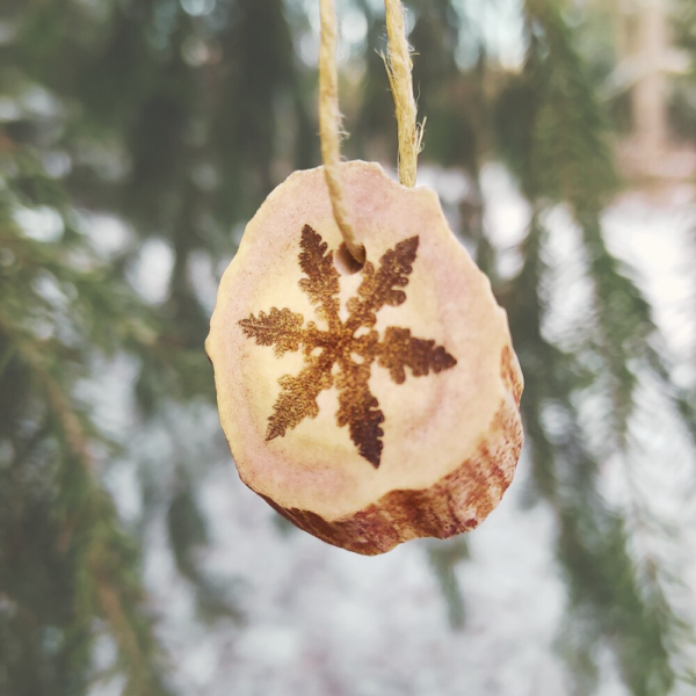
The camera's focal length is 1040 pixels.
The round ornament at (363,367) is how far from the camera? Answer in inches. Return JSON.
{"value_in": 4.7}
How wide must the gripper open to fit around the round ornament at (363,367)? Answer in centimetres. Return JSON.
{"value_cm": 3.4}
